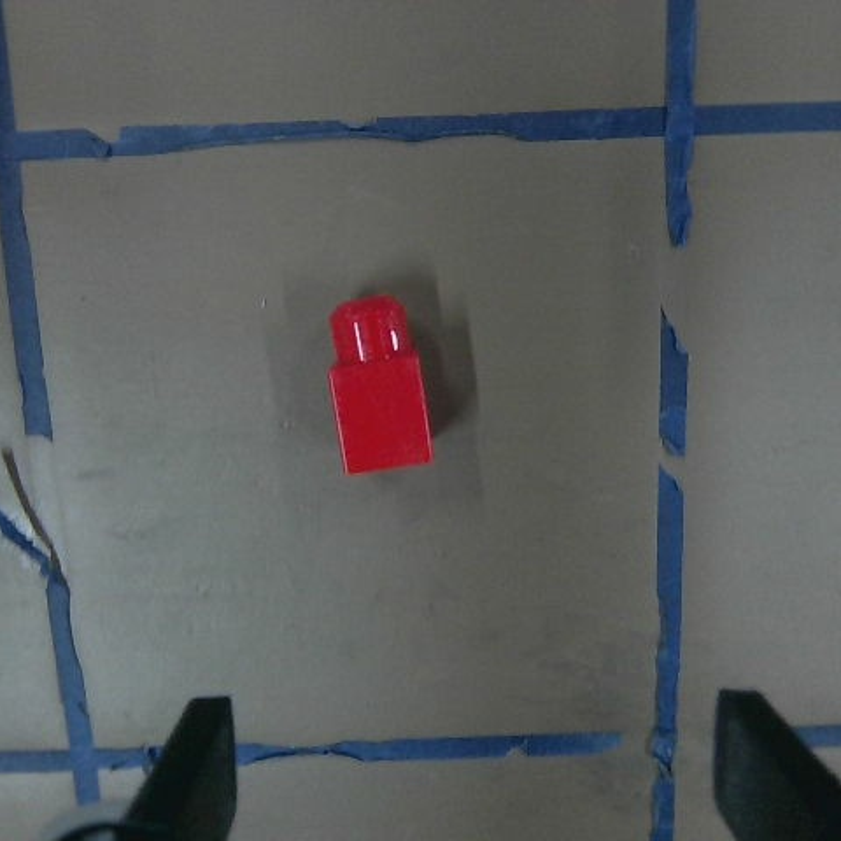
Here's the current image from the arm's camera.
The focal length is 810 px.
[request] Find the gripper displacement, left-right and up-down in the camera view, that aligns it with the red block.
[reply] 2.3 centimeters to the left / 5.6 centimeters up.
[request] Suppose you drive the end effector forward by 23 centimeters. Would you still come up short of the red block? Reply YES or NO.
[reply] NO.
